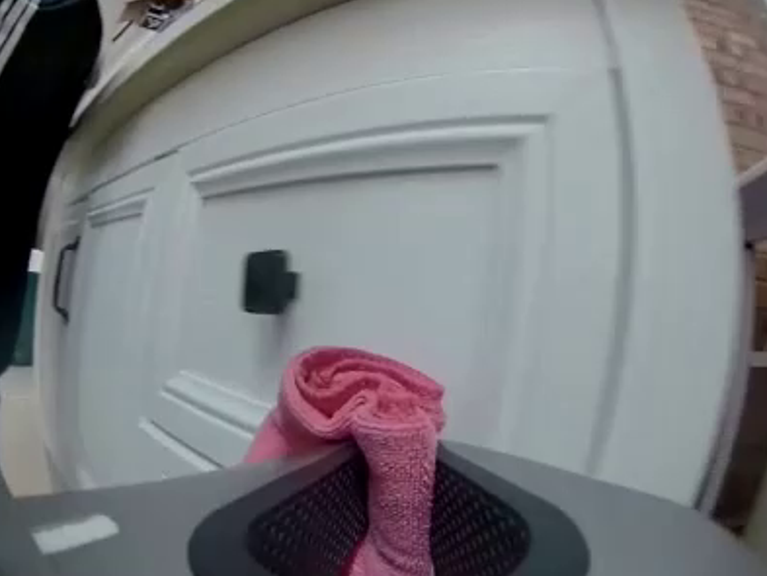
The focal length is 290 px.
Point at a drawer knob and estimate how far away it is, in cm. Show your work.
Position in the image: (266, 280)
Edges: (271, 250), (271, 315)
Apparent size = 315 - 250 = 65 px
True size ≈ 3.0 cm
Depth = focal length * true size / apparent size = 290 * 3.0 / 65 = 13.4 cm
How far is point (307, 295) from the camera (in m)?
0.141
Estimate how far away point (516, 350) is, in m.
0.107
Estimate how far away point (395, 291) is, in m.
0.126
